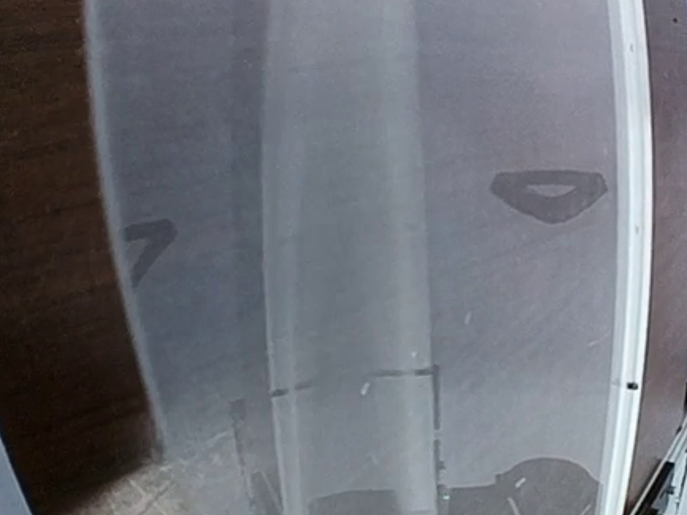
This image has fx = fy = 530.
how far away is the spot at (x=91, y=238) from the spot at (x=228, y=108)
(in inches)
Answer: ~1.6 inches
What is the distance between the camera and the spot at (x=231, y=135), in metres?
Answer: ~0.114 metres
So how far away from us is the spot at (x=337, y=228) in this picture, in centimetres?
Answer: ~13.7 centimetres
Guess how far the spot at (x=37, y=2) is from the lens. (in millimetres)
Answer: ~83 millimetres
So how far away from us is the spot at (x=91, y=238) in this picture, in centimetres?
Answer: ~9.6 centimetres
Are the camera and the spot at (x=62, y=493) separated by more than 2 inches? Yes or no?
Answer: Yes
